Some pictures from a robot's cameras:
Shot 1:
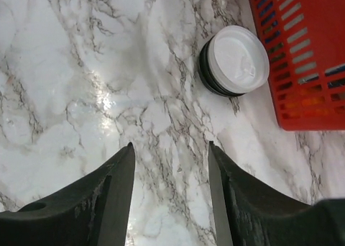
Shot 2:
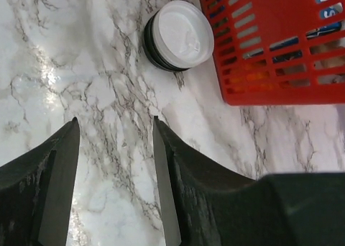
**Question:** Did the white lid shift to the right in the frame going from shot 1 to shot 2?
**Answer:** no

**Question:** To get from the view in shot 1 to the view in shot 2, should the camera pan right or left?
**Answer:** right

